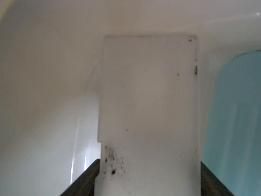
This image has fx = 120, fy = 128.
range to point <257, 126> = 3.0 inches
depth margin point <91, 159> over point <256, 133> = 2.5 inches
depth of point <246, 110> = 3.1 inches
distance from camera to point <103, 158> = 3.1 inches
